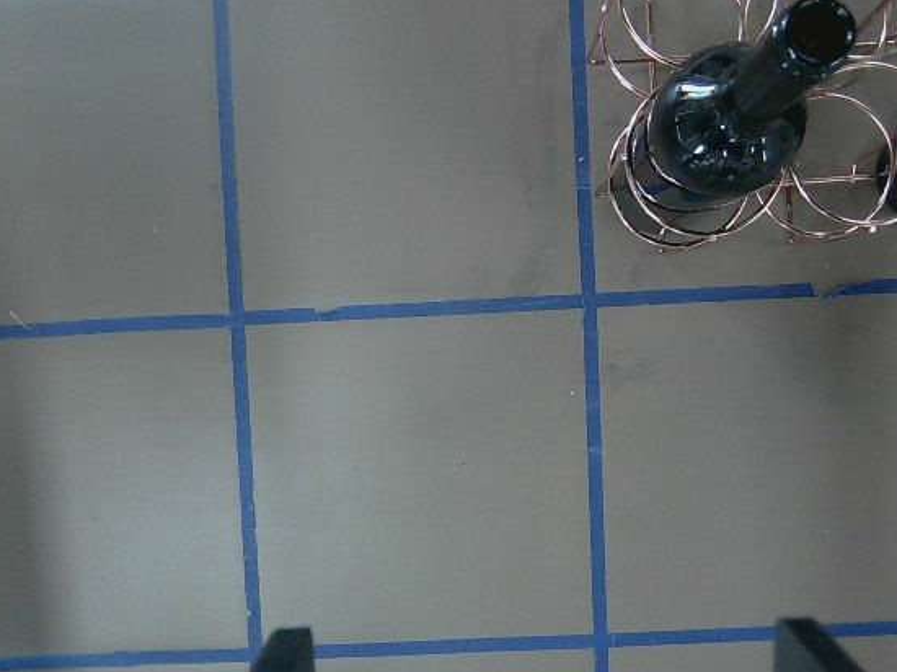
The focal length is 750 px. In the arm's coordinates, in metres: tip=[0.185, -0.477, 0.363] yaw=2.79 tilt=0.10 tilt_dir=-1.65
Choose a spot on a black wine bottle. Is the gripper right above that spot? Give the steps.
Black wine bottle: at (724, 128)
Going straight down, the gripper lands at: (516, 445)
Error right in the image ≈ 0.094 m
Error up in the image ≈ 0.162 m
Image right, in the arm's axes = (cos(yaw), sin(yaw)) = (cos(2.79), sin(2.79)) = (-0.939, 0.344)
Image up, in the arm's axes = (-sin(yaw), cos(yaw)) = (-0.344, -0.939)
Move = error right × image right + error up × image up = 0.094 × (-0.939, 0.344) + 0.162 × (-0.344, -0.939) = (-0.144, -0.120) m
Target = tip + move = (0.185, -0.477) + (-0.144, -0.120) = (0.041, -0.597) m
Length of the move = √((-0.144)² + (-0.120)²) = 0.187 m
Lined up (within 0.02 m)? 0.187 ≥ 0.02, so no
